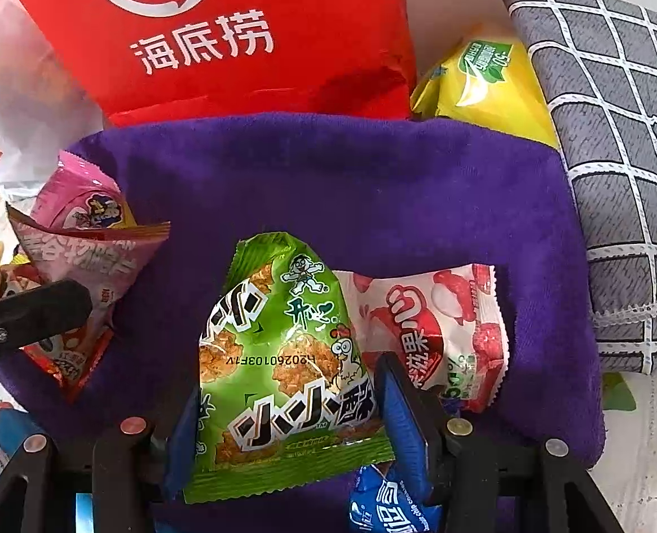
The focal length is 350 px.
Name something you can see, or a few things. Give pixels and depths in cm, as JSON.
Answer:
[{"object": "red bag", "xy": [222, 0], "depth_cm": 12.6}, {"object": "purple towel", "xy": [346, 186], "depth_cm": 19.0}, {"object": "green packet", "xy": [284, 372], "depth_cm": 9.0}]

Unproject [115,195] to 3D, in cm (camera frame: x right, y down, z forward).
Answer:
(-12.5, -4.3, 17.4)

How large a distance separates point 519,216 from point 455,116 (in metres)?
0.07

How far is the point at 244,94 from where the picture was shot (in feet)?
0.60

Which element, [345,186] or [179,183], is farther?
[179,183]

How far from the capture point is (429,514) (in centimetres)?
9.7

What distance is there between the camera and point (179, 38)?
0.487ft

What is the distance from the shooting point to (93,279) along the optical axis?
0.387ft

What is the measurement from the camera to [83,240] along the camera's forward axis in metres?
0.11

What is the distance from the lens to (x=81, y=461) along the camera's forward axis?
0.06 m

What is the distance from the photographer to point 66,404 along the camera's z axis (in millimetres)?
149

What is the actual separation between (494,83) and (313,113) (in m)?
0.11

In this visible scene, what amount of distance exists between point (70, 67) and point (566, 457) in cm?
32.2

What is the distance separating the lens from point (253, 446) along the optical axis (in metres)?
0.09

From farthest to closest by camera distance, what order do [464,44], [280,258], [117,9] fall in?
[464,44], [117,9], [280,258]

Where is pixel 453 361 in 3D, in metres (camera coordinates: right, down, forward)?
(0.048, 0.036, 0.124)

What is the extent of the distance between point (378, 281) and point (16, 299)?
141mm

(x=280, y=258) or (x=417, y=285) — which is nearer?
(x=280, y=258)
